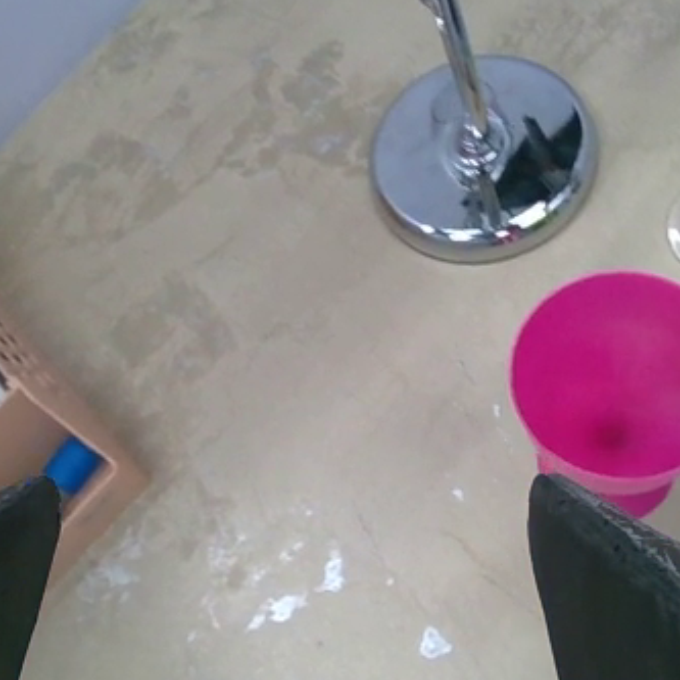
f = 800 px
How much further along its pointing direction must the tool tip go to reach the level of the point at pixel (482, 172)? A rough figure will do. Answer in a sentence. Moving straight along its axis, the tool tip reaches the level of the point at pixel (482, 172) after 35 cm.
How far forward along the approach axis does the pink cup at pixel (621, 366) sit relative to the gripper's fingertips? A rough figure will do. Answer in a sentence. Counting only the direction the gripper points, the pink cup at pixel (621, 366) is ahead of the jaw tips by 16 cm.
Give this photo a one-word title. Tabletop
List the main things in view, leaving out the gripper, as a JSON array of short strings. ["pink cup", "shiny metal stand with a round base", "peach-coloured plastic container", "blue object inside the container"]
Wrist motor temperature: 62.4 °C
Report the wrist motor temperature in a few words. 62.4 °C
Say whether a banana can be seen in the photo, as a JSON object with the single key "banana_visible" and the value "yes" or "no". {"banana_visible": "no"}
